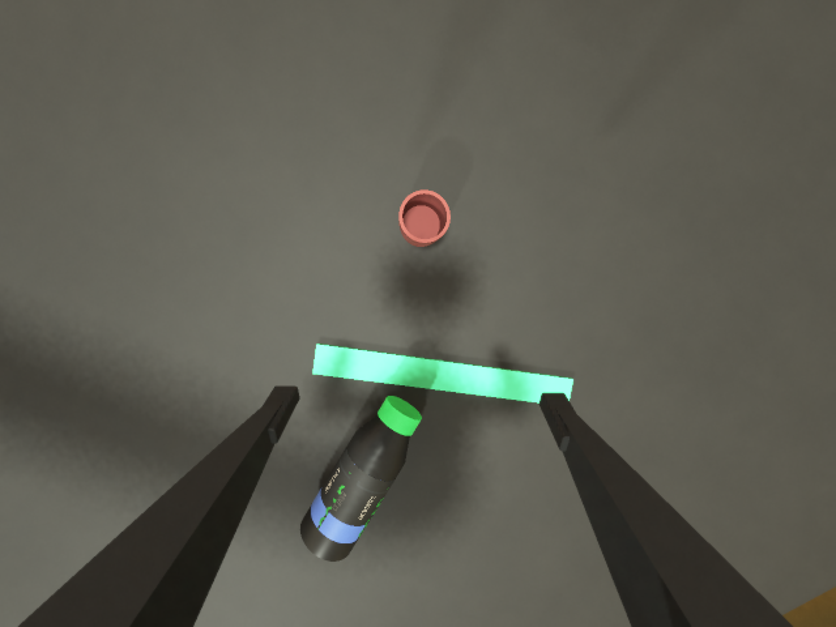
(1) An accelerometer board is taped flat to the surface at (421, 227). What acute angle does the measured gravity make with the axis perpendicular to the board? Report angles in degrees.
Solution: 0°
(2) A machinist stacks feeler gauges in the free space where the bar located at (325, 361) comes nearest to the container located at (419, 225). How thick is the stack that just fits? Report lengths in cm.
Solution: 8.5 cm
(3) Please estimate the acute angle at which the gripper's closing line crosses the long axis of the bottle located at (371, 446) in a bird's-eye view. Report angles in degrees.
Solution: 60°
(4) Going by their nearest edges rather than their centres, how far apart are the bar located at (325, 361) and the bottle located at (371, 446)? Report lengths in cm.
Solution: 0.9 cm
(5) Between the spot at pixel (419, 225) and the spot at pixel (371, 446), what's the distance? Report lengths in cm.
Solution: 16.2 cm
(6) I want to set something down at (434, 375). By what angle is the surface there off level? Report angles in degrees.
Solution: 0°
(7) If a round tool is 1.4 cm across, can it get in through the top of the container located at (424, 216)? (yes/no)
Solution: yes
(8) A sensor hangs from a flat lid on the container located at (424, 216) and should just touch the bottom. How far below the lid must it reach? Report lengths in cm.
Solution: 2.7 cm
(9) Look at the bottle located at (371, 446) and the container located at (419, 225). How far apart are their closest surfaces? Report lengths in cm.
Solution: 11.3 cm
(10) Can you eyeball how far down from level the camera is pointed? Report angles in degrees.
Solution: 84°
